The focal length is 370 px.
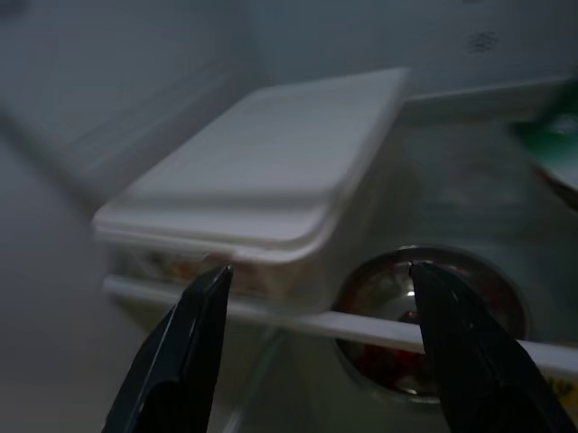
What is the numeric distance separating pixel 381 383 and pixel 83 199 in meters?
0.291

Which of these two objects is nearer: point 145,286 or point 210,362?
point 210,362

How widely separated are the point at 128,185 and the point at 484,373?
0.925 feet

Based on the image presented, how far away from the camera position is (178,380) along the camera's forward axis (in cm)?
6.7

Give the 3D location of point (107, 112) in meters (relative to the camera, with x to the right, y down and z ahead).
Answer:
(-0.137, -0.075, 0.276)

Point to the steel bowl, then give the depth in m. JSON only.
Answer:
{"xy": [381, 290], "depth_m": 0.401}

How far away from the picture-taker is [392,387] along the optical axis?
326 mm

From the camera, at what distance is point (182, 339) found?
0.244 ft

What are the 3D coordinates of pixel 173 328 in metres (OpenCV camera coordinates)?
(-0.024, 0.025, 0.077)

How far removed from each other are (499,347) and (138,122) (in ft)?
0.991

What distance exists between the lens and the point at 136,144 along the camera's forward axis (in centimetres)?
30.1

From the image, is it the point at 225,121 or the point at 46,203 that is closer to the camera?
the point at 46,203

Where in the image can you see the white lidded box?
(261,171)

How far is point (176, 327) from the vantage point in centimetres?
7.7

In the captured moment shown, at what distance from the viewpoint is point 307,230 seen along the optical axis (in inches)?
7.00

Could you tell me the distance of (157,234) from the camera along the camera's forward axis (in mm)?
210

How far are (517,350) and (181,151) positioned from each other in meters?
0.276

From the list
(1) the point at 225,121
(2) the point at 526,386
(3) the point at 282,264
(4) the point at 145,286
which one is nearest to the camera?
(2) the point at 526,386

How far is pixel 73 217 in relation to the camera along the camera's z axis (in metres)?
0.251
